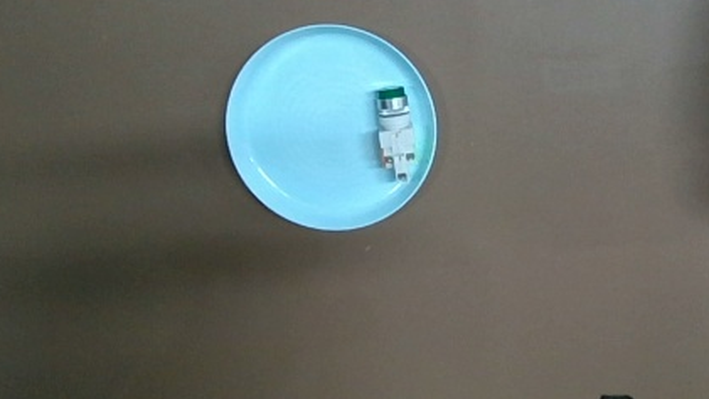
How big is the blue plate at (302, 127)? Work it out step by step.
True size: about 18.4 cm
Opposite edges: (226, 127), (435, 127)
Size in pixels = 435 - 226 = 209 px
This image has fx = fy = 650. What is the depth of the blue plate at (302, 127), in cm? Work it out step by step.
Depth = focal length * true size / size in pixels = 650 * 18.4 / 209 = 57.2 cm
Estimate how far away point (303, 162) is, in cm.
59.2
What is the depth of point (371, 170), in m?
0.594
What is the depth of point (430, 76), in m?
0.582
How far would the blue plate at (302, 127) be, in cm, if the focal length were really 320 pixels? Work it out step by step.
Depth = focal length * true size / size in pixels = 320 * 18.4 / 209 = 28.2 cm
